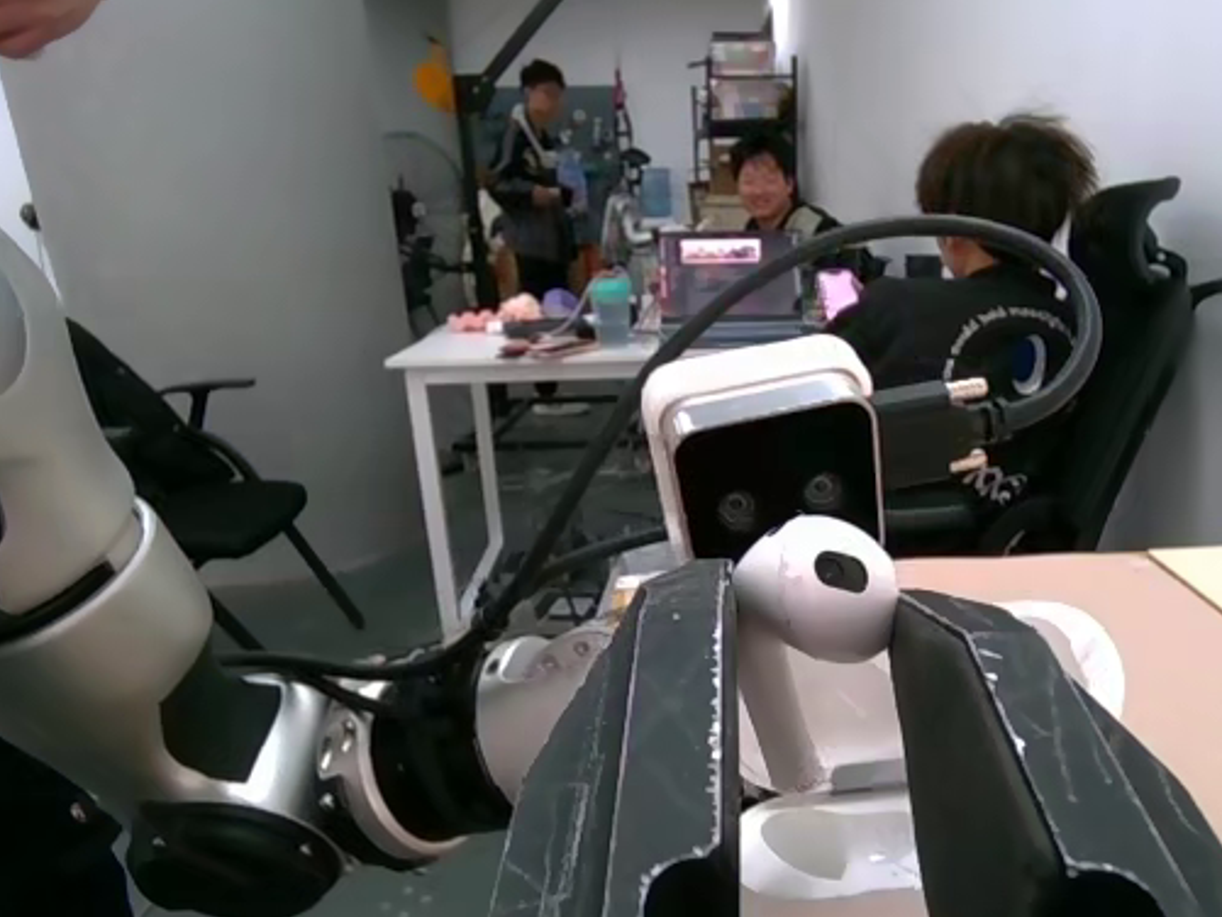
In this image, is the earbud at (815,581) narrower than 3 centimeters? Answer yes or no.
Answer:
Yes
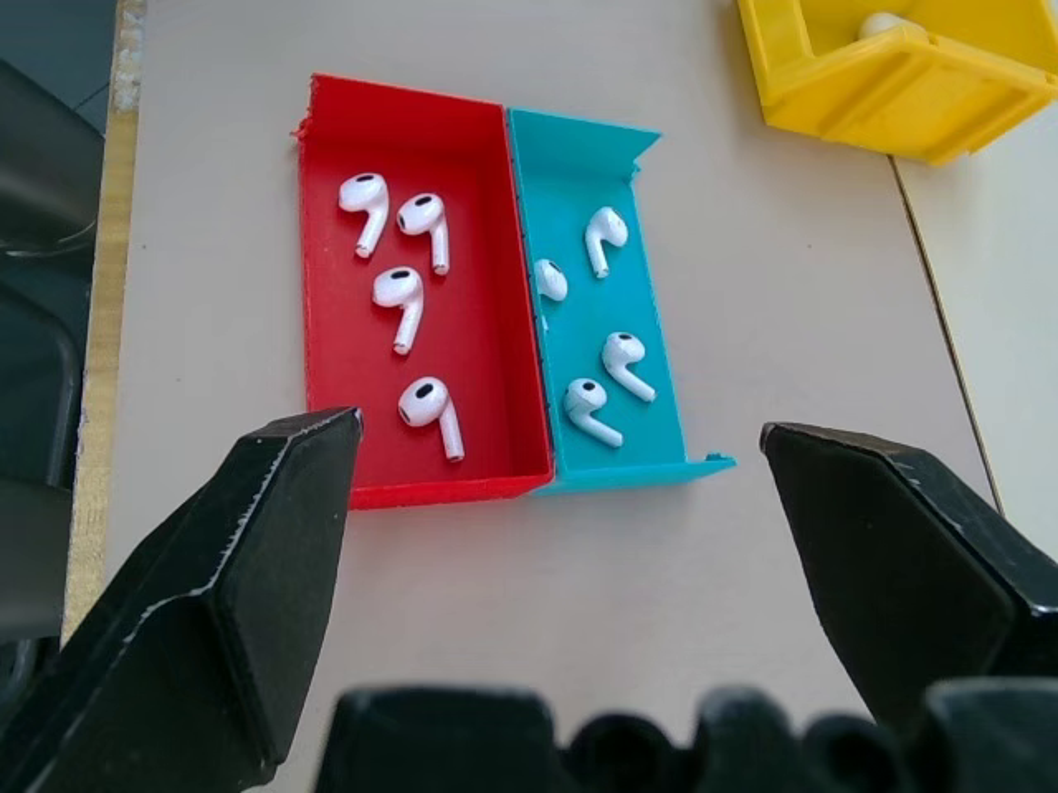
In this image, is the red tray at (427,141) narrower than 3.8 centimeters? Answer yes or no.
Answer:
No
